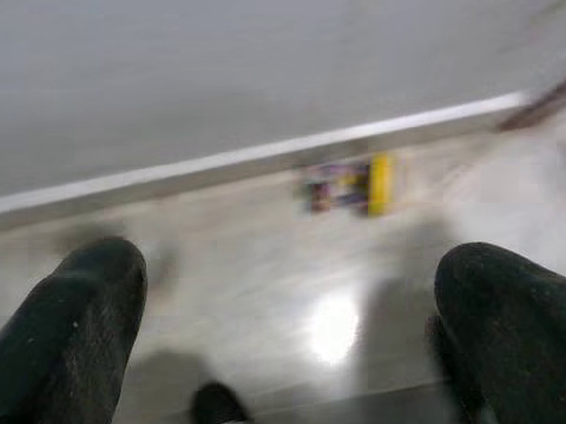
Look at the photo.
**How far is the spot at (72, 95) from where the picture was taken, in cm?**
The spot at (72, 95) sits about 37.2 cm away.

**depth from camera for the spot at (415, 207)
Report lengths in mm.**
About 702 mm from the camera.

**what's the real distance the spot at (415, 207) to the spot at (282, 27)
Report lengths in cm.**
41.8 cm or so.

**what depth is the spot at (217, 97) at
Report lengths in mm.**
Roughly 437 mm.

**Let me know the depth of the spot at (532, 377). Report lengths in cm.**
Maybe 7.3 cm.

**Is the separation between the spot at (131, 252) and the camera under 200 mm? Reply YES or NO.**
YES

